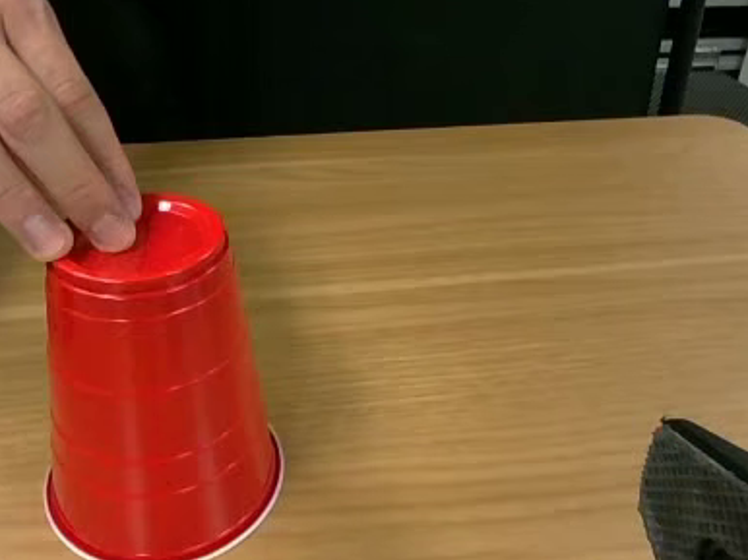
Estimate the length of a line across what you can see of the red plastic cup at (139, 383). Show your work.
Real size ≈ 7.5 cm
Endpoints: (51, 383), (258, 383)
Size in the image = 258 − 51 = 207 px
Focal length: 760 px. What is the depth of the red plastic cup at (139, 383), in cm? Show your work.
Distance = focal length × real size ÷ size in the image = 760 × 7.5 ÷ 207 = 27.5 cm
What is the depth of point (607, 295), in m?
0.420
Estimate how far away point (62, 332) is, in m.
0.249
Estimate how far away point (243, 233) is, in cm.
49.0
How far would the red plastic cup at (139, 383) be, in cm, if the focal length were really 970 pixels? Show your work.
Distance = focal length × real size ÷ size in the image = 970 × 7.5 ÷ 207 = 35.1 cm
